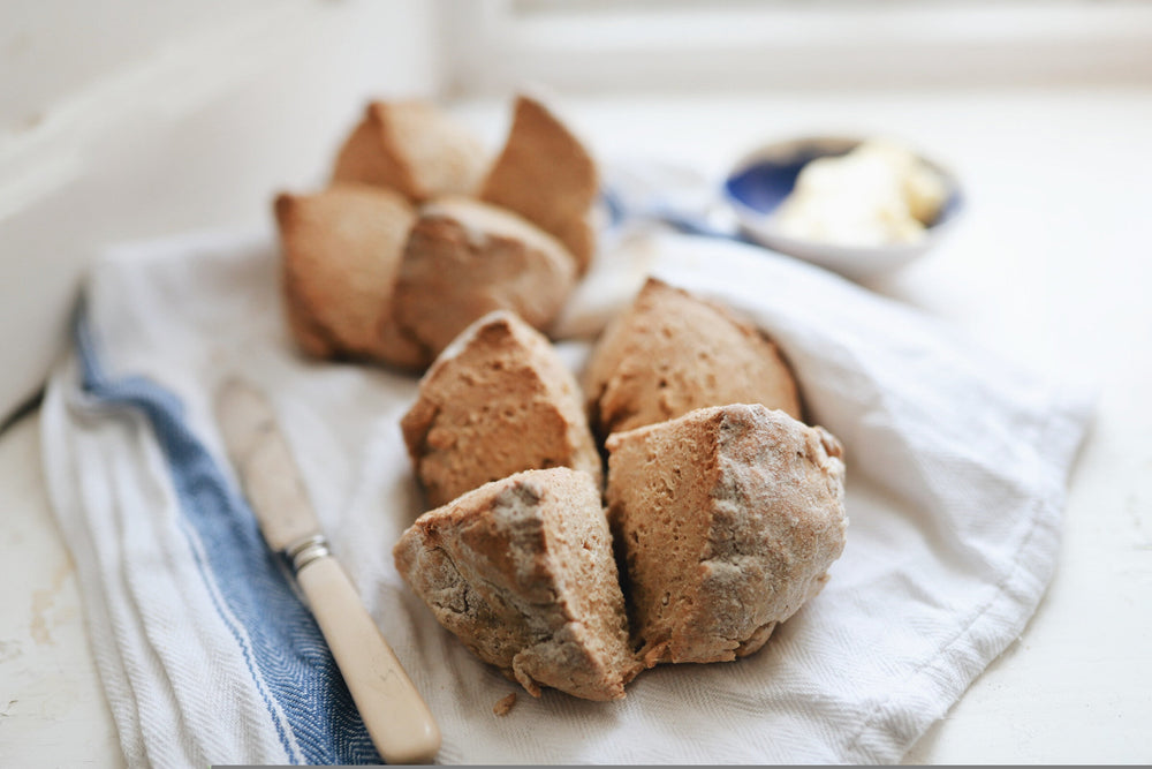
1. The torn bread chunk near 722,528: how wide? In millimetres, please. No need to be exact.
My estimate is 75 millimeters.
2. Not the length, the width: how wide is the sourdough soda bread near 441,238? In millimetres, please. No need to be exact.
I'd say 137 millimeters.
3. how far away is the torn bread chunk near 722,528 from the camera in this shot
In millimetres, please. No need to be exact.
Roughly 340 millimeters from the viewpoint.
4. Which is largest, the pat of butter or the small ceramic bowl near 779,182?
The small ceramic bowl comes out bigger.
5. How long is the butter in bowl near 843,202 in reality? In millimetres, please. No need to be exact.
Looks like 110 millimeters.
